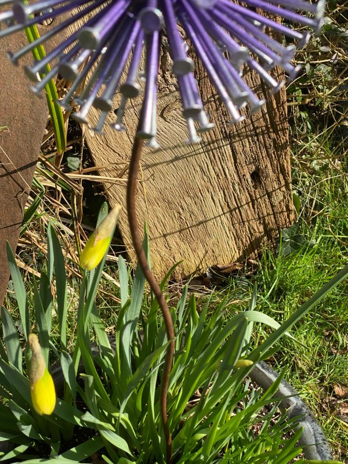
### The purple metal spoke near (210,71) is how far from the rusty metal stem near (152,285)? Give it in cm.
About 17.4 centimeters.

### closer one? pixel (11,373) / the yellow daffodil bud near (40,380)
That's the yellow daffodil bud near (40,380).

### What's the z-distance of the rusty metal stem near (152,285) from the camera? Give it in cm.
Close to 58.5 centimeters.

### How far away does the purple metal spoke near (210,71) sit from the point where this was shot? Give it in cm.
I'd say 53.0 centimeters.

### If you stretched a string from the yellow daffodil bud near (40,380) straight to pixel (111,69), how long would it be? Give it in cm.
Best guess: 25.4 centimeters.

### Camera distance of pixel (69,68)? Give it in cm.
49.3 centimeters, roughly.

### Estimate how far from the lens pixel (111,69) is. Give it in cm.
It's about 53.8 centimeters away.

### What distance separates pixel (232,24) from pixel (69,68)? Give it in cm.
It comes to 12.8 centimeters.

